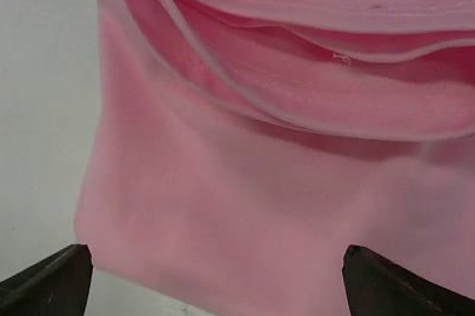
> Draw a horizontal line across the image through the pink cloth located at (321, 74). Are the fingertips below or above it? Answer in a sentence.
The fingertips appear below the pink cloth located at (321, 74) in the image.
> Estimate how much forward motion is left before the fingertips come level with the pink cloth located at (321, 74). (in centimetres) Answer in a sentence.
To be level with the pink cloth located at (321, 74), the gripper must still advance 4.4 cm.
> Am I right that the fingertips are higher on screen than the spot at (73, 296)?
Yes.
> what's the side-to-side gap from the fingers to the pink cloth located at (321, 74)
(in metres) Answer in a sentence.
The horizontal offset in the image from the tool tip to the pink cloth located at (321, 74) is 0.034 m to the right.
